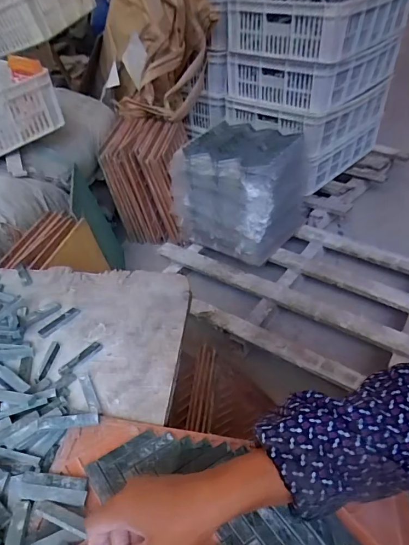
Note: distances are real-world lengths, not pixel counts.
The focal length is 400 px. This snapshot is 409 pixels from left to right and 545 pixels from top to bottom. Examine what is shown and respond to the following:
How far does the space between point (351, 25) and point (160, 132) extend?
2.316 feet

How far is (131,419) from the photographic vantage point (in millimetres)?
427

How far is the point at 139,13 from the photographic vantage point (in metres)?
1.863

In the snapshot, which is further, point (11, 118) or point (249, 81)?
point (249, 81)

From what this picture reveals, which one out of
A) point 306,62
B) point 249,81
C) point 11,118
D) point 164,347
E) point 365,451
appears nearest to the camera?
point 365,451

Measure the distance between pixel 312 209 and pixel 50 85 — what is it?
954 mm

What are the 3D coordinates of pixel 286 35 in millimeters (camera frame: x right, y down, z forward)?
(264, -737, 1450)

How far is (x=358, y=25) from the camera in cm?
131.9

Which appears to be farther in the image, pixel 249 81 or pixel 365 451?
pixel 249 81

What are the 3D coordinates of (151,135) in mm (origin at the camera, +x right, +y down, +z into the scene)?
(-200, -491, 1624)

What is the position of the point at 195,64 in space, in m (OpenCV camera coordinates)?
(-0.037, -0.783, 1.738)

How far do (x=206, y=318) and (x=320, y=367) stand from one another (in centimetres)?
33.2

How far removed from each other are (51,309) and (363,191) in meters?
1.484

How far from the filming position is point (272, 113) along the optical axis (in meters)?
1.654

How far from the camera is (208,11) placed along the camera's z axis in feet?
5.560

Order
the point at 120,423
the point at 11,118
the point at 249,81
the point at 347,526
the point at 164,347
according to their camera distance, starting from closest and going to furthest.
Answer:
the point at 347,526 → the point at 120,423 → the point at 164,347 → the point at 11,118 → the point at 249,81

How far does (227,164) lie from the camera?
1.183 m

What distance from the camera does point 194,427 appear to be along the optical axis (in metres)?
0.666

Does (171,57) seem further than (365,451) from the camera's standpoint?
Yes

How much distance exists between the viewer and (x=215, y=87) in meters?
1.827

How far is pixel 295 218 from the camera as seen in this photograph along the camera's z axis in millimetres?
1444

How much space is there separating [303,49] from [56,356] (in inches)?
51.29

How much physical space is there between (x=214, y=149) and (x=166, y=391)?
945 mm
